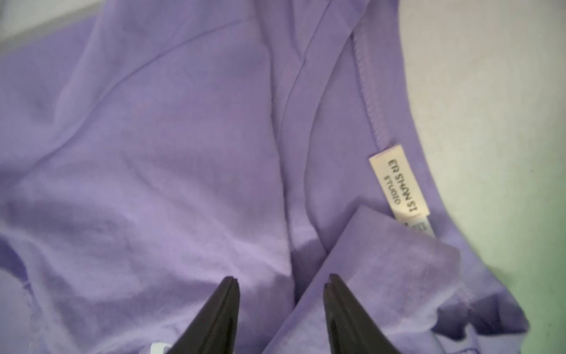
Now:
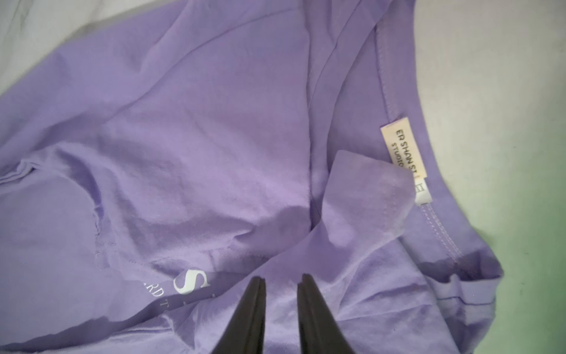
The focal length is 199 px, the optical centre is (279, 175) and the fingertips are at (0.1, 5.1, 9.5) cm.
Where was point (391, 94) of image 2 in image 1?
[379, 117]
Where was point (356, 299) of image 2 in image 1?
out of view
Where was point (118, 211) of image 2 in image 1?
[47, 294]
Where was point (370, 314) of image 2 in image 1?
out of view
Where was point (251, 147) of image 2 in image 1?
[210, 196]
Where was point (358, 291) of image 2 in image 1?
out of view
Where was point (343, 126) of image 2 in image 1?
[323, 160]
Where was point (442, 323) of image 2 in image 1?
out of view
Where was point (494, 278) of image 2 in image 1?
[518, 332]
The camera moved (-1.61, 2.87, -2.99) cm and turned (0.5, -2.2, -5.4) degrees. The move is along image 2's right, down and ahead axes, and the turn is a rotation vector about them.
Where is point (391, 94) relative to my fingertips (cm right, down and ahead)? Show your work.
In image 1: (379, 117)
Lens distortion: small
Without the rotation = (379, 117) rotated by (-0.5, 2.2, 5.4) degrees = (394, 128)
Parallax in y = 128 − 94 = 34 px
Pixels from centre = 128 − 175 = -47 px
Depth = (focal length × move down − pixels from centre × move ahead) ÷ parallax = (199 × 2.87 − (-47) × (-2.99)) ÷ 34 = (571.13 − 140.53) ÷ 34 = 430.6 ÷ 34 = 12.7 cm
Right of the camera ≈ 7.2 cm
Down from the camera ≈ -4.8 cm
Offset = (right, down, depth) − fingertips = (7.2, -4.8, 12.7) − (0.1, 5.1, 9.5) = (7.1, -9.9, 3.2) cm
Between the fingers? no
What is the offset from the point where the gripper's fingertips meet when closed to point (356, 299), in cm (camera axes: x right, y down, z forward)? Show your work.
In image 1: out of view, so can't triangulate
Depth ≈ 15.0 cm
Right of the camera ≈ 5.8 cm
Down from the camera ≈ 8.8 cm
Offset = (right, down, depth) − fingertips = (5.8, 8.8, 15.0) − (0.1, 5.1, 9.5) = (5.7, 3.7, 5.5) cm
Between the fingers? no
